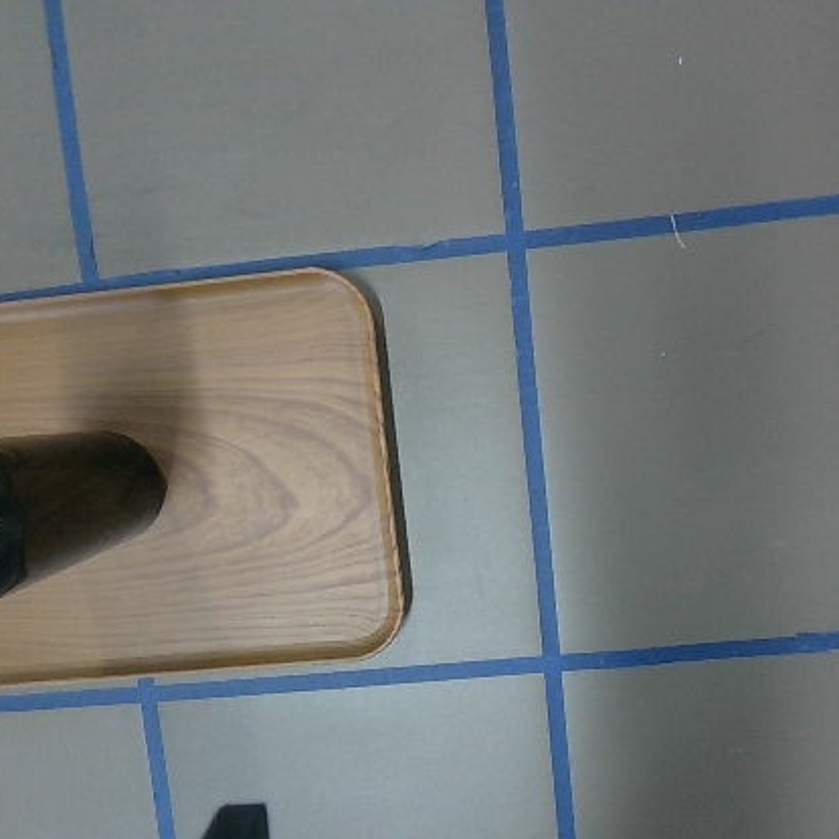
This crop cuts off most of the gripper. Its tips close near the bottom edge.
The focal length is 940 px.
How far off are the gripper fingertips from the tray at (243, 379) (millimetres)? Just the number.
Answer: 415
